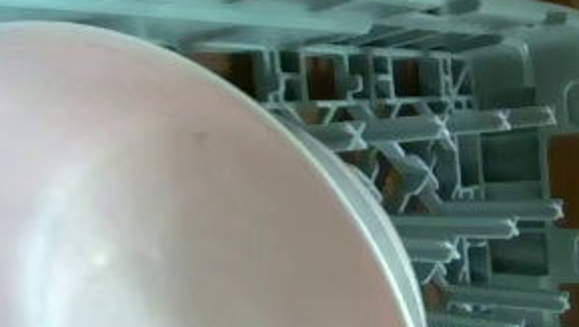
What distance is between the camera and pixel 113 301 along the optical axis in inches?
5.51

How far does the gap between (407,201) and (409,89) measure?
6.8 centimetres

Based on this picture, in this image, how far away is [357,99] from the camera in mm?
347

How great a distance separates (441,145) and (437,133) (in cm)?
14.4

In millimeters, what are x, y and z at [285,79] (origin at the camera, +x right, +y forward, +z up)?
(0, 315, 40)

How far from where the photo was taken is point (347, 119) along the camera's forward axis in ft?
1.139

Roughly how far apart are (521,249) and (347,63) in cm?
17.5

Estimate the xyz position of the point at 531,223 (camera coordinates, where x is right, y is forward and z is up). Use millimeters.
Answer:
(159, 406, -40)

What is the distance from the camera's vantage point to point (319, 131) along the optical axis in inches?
12.48

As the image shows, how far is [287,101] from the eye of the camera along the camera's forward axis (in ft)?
1.061

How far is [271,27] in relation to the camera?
0.866ft

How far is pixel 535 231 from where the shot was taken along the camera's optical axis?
0.404m

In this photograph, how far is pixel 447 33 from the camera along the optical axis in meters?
0.341

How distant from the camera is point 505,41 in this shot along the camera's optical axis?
38.5 centimetres

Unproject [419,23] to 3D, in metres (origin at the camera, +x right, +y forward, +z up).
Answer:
(0.063, 0.308, 0.068)

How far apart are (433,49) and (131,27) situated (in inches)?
7.97
